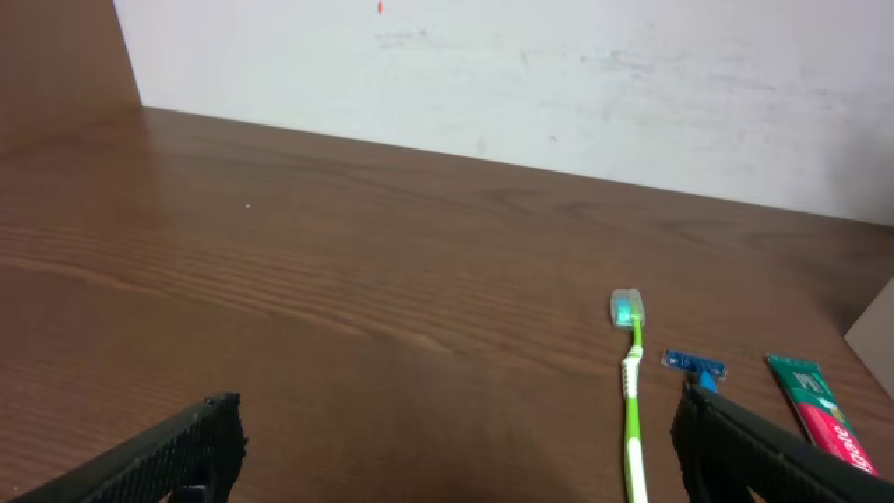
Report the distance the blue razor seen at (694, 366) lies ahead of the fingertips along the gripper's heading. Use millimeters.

Roughly 183 mm.

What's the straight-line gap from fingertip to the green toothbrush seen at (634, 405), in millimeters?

Estimated at 234 mm.

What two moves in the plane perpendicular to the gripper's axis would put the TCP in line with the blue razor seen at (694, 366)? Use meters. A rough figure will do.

Go 0.17 m right and 0.14 m down.

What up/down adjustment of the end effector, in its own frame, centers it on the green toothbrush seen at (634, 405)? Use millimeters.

It's 141 mm down in the gripper's frame.

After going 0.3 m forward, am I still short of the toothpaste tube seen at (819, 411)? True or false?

false

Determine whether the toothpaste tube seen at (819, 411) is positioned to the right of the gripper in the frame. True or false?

true

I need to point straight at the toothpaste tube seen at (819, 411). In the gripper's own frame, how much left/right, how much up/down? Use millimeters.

You'd move 235 mm right and 144 mm down.

